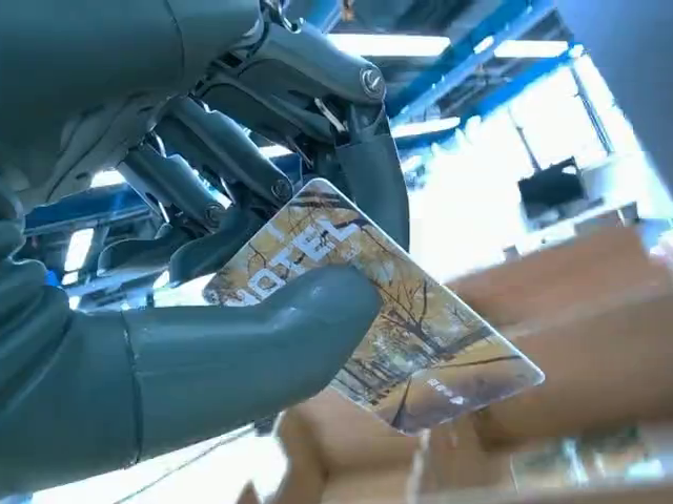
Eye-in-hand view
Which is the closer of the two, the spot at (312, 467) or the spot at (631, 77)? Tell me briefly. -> The spot at (631, 77) is closest.
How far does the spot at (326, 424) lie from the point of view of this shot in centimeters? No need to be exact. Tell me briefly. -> 24 cm, roughly.
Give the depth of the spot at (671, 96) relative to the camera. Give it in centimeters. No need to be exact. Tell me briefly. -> Estimated at 20 cm.
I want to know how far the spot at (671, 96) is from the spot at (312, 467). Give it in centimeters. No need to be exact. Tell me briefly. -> Around 25 cm, point to point.
